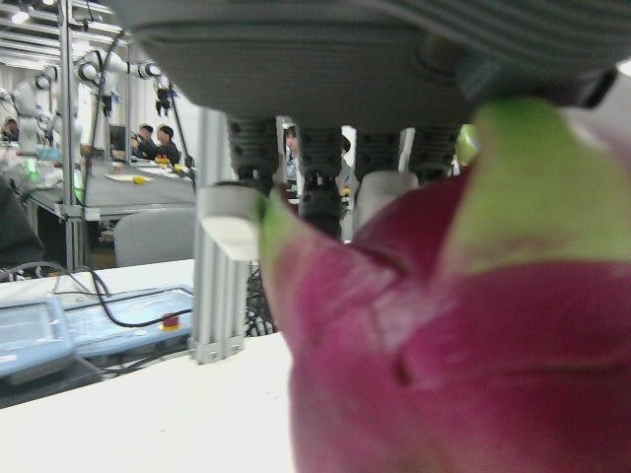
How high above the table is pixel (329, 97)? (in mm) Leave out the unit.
300
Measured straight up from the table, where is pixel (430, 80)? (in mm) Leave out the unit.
304
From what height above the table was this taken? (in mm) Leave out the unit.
293
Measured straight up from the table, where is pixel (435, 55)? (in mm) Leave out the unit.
307
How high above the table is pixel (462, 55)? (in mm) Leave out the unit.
307
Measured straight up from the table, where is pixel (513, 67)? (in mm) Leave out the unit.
305
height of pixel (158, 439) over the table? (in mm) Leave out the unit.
0
